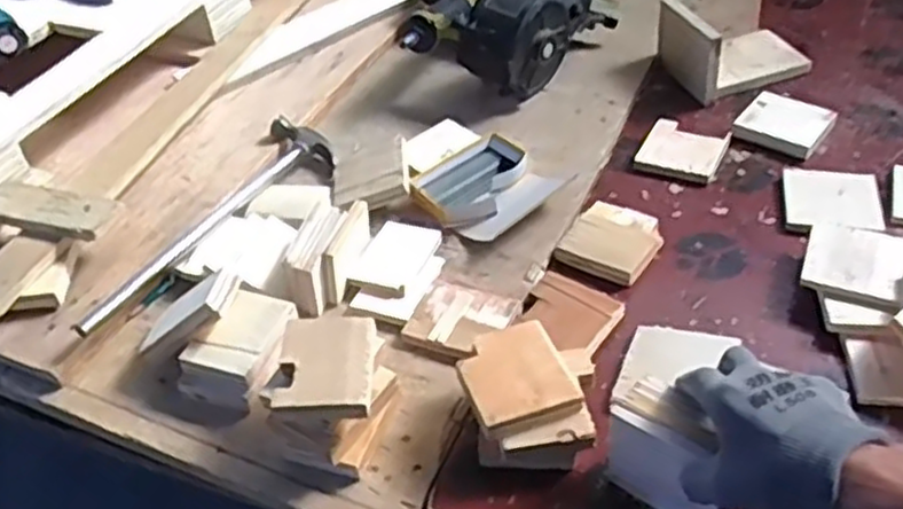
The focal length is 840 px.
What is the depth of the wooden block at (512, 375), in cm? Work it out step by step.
Edges: (463, 389), (562, 358)
Actual size ≈ 8.5 cm
Size in pixels = √((562 - 463)² + (389 - 358)²) = 104 px
Depth = focal length · actual size / size in pixels = 840 · 8.5 / 104 = 68.7 cm
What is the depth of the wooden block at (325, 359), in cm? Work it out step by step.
Edges: (268, 398), (372, 397)
Actual size ≈ 8.3 cm
Size in pixels = √((372 - 268)² + (398 - 397)²) = 104 px
Depth = focal length · actual size / size in pixels = 840 · 8.3 / 104 = 67.0 cm
